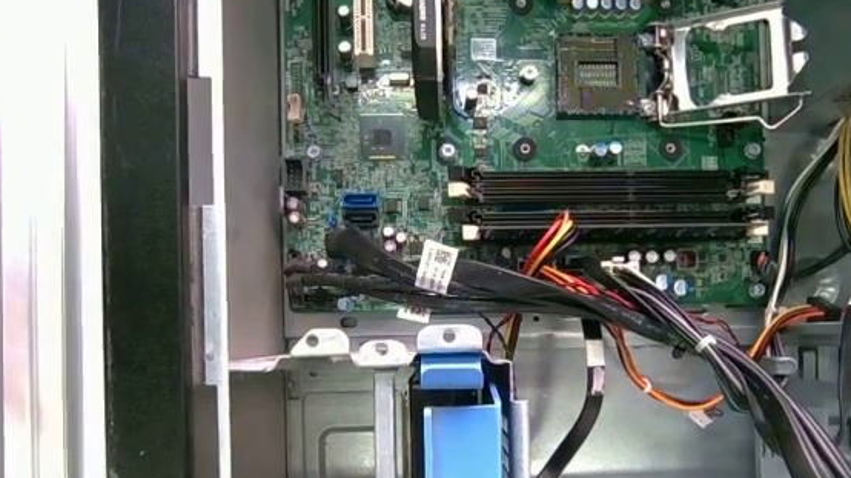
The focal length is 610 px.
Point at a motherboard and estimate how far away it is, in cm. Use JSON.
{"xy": [472, 96], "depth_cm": 29.6}
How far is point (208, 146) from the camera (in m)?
0.150
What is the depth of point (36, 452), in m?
0.310
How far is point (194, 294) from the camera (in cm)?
14.9
